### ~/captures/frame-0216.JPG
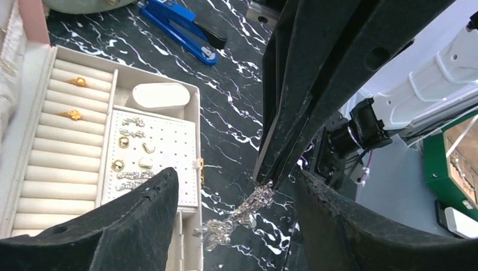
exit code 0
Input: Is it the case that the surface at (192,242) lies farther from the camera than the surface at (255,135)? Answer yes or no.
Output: no
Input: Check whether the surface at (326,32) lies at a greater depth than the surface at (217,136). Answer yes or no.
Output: no
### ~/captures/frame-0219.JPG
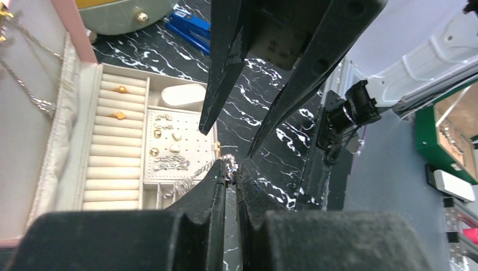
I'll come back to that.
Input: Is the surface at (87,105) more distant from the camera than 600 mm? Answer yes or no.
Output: no
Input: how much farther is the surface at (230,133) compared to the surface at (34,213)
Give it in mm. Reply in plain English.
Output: The surface at (230,133) sits 273 mm further back.
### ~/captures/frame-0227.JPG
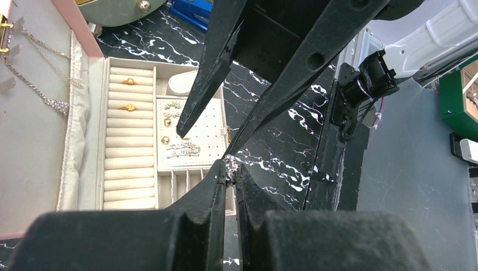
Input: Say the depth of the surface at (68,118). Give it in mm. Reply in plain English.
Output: Depth: 254 mm.
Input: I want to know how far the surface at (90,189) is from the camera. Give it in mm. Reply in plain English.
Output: About 282 mm.
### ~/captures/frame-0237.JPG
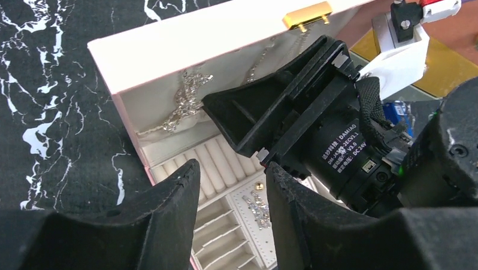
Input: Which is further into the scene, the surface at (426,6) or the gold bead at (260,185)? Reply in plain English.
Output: Probably the gold bead at (260,185).
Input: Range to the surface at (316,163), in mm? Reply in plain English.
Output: Looks like 173 mm.
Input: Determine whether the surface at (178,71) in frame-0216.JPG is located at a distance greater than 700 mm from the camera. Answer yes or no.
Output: no
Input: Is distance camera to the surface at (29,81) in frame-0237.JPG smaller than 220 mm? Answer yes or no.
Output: no
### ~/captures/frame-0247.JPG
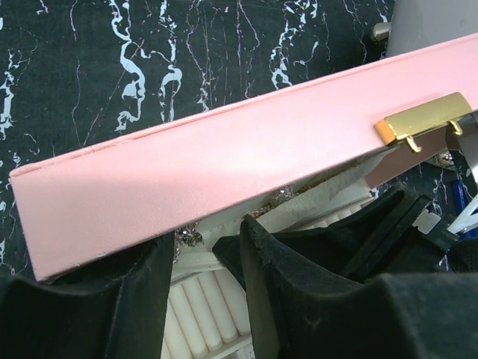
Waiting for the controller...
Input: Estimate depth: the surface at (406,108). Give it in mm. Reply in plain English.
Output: 104 mm or so.
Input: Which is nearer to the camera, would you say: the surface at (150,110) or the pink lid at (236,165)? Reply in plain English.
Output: Pretty sure it's the pink lid at (236,165).
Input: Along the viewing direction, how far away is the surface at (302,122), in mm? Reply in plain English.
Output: About 95 mm.
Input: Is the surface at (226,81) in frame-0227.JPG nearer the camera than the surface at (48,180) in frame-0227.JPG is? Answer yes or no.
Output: no
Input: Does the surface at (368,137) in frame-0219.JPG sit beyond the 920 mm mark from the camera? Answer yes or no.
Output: no
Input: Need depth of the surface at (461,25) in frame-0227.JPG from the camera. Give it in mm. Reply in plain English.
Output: 373 mm.
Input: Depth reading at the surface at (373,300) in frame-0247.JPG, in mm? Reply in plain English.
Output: Approximately 36 mm.
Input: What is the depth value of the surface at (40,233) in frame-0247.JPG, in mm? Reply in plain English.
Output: Looks like 69 mm.
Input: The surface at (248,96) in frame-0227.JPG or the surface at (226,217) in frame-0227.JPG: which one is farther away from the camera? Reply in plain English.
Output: The farther one is the surface at (248,96) in frame-0227.JPG.
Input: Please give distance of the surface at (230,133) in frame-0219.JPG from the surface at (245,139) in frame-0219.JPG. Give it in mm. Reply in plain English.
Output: That's roughly 34 mm.
